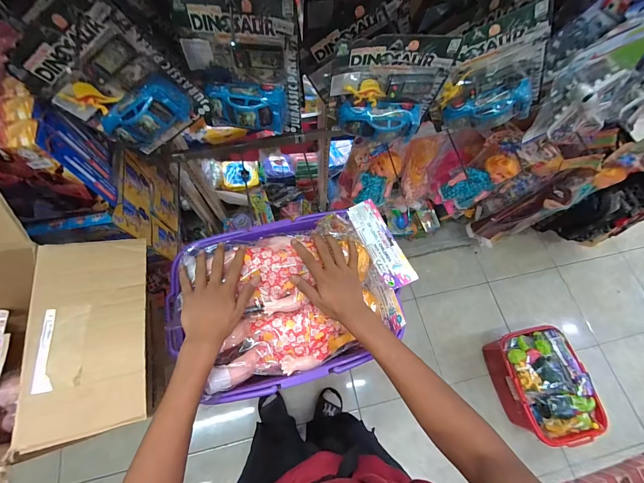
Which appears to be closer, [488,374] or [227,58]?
[227,58]

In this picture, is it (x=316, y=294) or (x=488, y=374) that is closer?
(x=316, y=294)

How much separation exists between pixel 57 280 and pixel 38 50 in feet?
1.063

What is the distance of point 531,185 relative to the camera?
1045mm

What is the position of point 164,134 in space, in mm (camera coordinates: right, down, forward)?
(-304, -207, 565)

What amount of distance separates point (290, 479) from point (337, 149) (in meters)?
1.353

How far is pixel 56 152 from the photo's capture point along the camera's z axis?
18.14 inches

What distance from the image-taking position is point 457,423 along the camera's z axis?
356 millimetres

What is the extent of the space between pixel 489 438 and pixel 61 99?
77.1 centimetres

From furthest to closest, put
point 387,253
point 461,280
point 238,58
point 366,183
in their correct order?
point 461,280
point 366,183
point 387,253
point 238,58

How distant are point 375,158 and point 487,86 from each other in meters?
0.386

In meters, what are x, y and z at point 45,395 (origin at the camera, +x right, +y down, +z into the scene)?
(-0.329, 0.183, 0.348)

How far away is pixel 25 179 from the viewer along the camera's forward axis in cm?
48.2

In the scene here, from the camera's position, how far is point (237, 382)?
47.1 centimetres

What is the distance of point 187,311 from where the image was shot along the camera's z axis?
0.441 metres

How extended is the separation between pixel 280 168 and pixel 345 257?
108.3cm

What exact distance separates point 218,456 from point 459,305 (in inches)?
50.31

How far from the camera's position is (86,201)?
569 mm

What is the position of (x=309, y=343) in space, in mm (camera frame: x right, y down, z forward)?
(-21, 177, 506)

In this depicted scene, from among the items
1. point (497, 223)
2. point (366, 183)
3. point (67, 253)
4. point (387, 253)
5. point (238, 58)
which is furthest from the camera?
point (497, 223)

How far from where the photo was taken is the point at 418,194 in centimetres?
113.2

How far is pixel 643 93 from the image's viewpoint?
2.085 feet

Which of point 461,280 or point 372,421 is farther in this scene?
point 461,280
